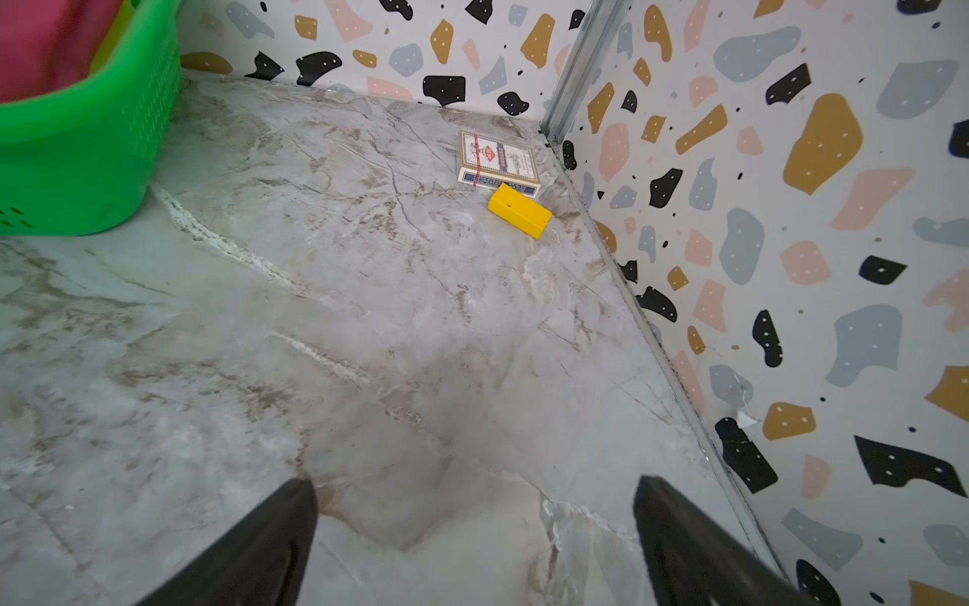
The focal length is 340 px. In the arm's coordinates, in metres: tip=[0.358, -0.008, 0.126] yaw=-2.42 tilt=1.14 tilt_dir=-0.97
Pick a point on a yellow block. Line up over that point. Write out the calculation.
Yellow block: pixel (519, 209)
Where the gripper would land: (425, 537)
Offset right in the picture ≈ 0.061 m
Offset up in the picture ≈ 0.251 m
Picture right, in the arm's axes = (cos(yaw), sin(yaw)) = (cos(-2.42), sin(-2.42)) = (-0.751, -0.661)
Picture up, in the arm's axes = (-sin(yaw), cos(yaw)) = (0.661, -0.751)
Move = offset right · picture right + offset up · picture up = 0.061 · (-0.751, -0.661) + 0.251 · (0.661, -0.751) = (0.120, -0.229) m
Goal = tip + move = (0.358, -0.008) + (0.120, -0.229) = (0.478, -0.237) m
Length of the move = √(0.120² + (-0.229)²) = 0.259 m
Lined up before moving (within 0.02 m)? 0.259 ≥ 0.02, so no
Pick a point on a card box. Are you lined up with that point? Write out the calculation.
Card box: pixel (498, 160)
Where the gripper would land: (425, 537)
Offset right in the picture ≈ 0.040 m
Offset up in the picture ≈ 0.309 m
Picture right, in the arm's axes = (cos(yaw), sin(yaw)) = (cos(-2.42), sin(-2.42)) = (-0.751, -0.661)
Picture up, in the arm's axes = (-sin(yaw), cos(yaw)) = (0.661, -0.751)
Move = offset right · picture right + offset up · picture up = 0.040 · (-0.751, -0.661) + 0.309 · (0.661, -0.751) = (0.174, -0.258) m
Goal = tip + move = (0.358, -0.008) + (0.174, -0.258) = (0.532, -0.266) m
Length of the move = √(0.174² + (-0.258)²) = 0.311 m
Lined up (within 0.02 m)? 0.311 ≥ 0.02, so no
